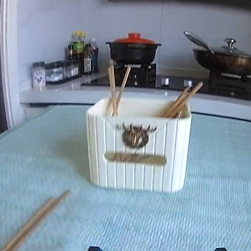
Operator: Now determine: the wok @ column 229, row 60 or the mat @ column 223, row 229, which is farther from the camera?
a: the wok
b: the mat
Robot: a
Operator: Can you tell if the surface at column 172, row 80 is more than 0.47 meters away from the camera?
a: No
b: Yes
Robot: b
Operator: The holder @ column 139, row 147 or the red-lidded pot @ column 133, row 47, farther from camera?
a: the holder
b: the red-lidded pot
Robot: b
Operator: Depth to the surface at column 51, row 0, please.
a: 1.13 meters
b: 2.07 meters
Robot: a
